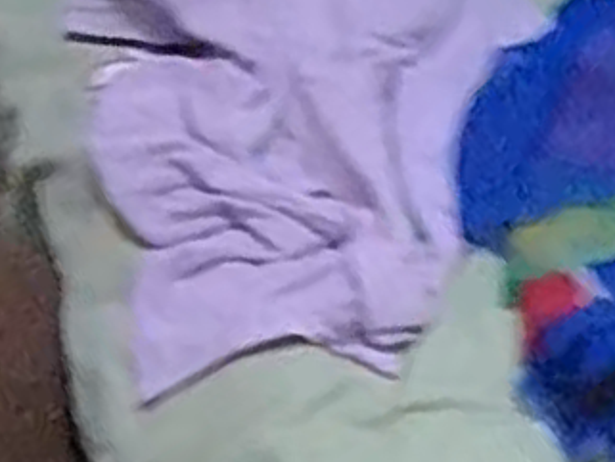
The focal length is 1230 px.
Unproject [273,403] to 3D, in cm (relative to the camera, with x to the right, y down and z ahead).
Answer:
(-1.3, 6.2, 44.6)

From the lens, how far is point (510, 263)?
483 millimetres

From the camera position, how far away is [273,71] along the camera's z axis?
0.55 m

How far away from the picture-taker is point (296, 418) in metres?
0.44

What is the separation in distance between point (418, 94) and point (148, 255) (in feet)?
0.46

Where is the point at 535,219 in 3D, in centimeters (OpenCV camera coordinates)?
(8.9, -0.5, 48.3)

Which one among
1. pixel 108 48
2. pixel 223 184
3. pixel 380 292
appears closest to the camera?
pixel 380 292

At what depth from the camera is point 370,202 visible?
1.638 feet

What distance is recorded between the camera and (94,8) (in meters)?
0.60

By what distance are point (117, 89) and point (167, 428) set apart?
0.17 meters

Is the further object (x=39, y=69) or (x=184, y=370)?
(x=39, y=69)

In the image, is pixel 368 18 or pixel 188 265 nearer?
pixel 188 265

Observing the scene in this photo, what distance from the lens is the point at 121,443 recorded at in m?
0.47

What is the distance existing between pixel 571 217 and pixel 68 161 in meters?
0.23

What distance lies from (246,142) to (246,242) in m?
0.06

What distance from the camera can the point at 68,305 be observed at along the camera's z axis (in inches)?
20.33

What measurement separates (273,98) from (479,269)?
126 millimetres

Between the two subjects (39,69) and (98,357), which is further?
(39,69)

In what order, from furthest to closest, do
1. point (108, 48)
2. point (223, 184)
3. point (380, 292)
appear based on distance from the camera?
1. point (108, 48)
2. point (223, 184)
3. point (380, 292)

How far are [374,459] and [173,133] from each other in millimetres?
174

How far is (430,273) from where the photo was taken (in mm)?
478

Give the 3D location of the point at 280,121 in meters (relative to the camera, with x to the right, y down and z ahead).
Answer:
(-0.012, -0.048, 0.541)
